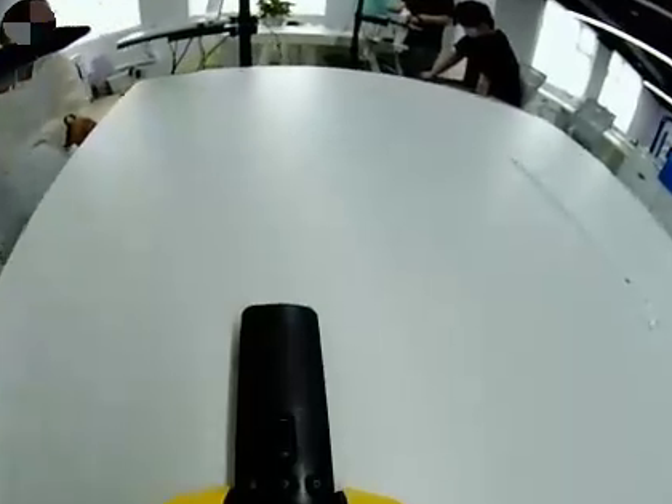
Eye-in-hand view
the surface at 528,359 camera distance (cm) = 18
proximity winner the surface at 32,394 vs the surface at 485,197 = surface at 32,394
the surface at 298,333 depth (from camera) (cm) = 14
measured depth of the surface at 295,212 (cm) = 24
